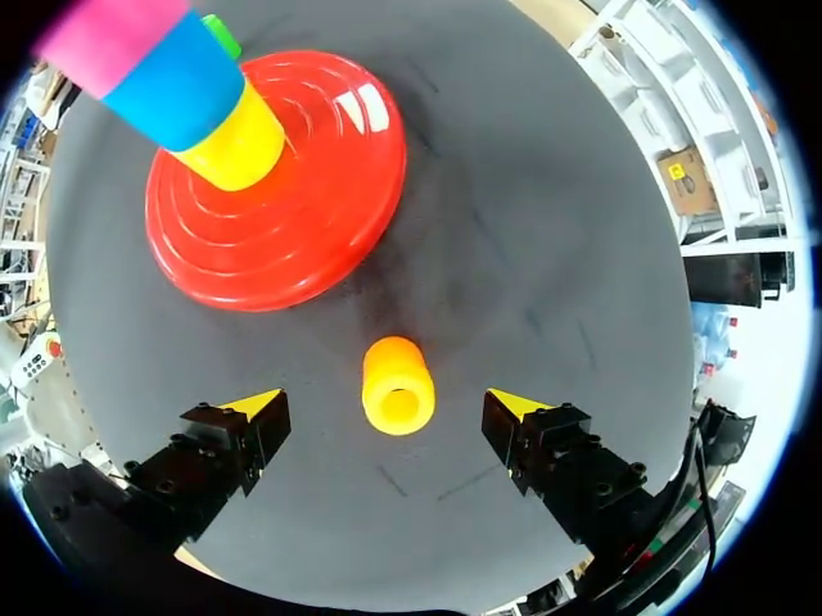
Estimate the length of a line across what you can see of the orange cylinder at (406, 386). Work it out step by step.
Physical span ≈ 2.6 cm
Endpoints: (362, 386), (433, 386)
Span in pixels = 433 − 362 = 71 px
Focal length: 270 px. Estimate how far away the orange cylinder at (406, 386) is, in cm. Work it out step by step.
Distance = focal length × physical span ÷ span in pixels = 270 × 2.6 ÷ 71 = 9.9 cm
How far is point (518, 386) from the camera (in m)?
0.147
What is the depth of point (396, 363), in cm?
10.5
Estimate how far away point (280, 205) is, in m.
0.115
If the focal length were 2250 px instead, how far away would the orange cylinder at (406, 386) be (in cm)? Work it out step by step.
Distance = focal length × physical span ÷ span in pixels = 2250 × 2.6 ÷ 71 = 82.4 cm
